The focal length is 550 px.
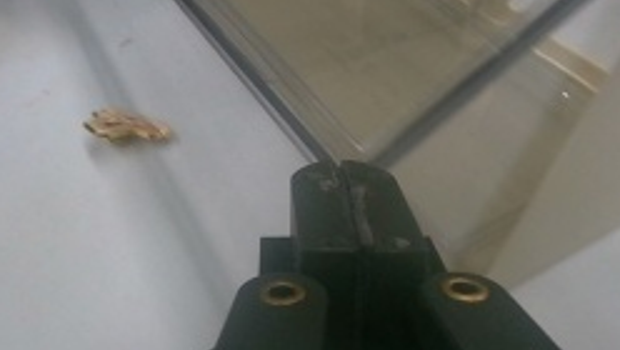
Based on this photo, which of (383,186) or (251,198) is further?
(251,198)

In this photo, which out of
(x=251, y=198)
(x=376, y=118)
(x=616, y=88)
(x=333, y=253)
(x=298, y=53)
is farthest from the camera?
(x=298, y=53)

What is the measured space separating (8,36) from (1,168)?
4.25 inches

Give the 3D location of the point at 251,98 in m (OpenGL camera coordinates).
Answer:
(-0.027, 0.035, -0.256)

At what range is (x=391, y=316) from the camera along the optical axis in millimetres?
81

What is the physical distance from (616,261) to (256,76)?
142 mm

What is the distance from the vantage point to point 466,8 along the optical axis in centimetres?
29.7

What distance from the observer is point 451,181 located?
0.696 feet

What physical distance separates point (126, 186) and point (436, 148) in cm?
12.7

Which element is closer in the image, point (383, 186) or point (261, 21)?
point (383, 186)

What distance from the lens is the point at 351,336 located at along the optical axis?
0.082 meters

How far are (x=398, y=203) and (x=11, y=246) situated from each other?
165 mm

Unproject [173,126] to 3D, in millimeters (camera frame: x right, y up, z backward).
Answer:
(-61, 21, -243)

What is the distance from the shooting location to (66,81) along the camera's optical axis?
0.269 meters

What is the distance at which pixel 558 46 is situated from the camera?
26.0 cm

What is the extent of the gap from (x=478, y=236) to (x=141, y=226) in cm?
12.4

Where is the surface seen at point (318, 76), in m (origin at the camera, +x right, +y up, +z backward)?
(0.004, 0.046, -0.262)

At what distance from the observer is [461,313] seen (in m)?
0.069

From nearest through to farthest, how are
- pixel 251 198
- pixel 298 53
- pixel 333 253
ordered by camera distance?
pixel 333 253 < pixel 251 198 < pixel 298 53

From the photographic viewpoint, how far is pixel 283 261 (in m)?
0.092

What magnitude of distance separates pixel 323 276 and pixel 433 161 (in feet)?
0.487

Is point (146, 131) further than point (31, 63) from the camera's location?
No

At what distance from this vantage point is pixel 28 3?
324 mm
